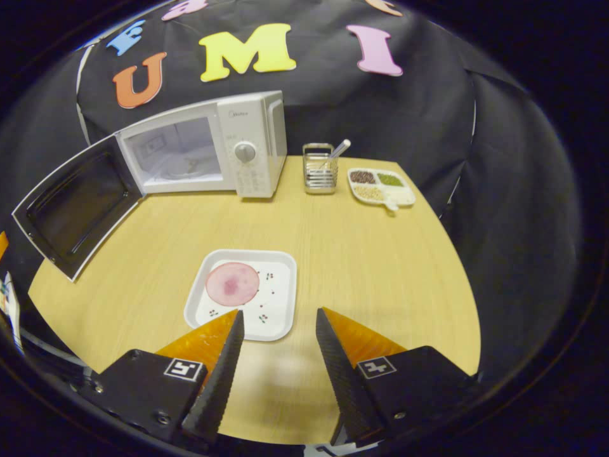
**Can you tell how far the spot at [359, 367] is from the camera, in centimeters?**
7 centimeters

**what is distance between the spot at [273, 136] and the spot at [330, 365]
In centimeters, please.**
43 centimeters

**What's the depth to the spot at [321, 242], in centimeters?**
34 centimeters

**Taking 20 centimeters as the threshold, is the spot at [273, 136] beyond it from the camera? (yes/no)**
yes

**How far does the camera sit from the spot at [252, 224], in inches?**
15 inches

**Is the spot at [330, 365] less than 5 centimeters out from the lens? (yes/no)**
no

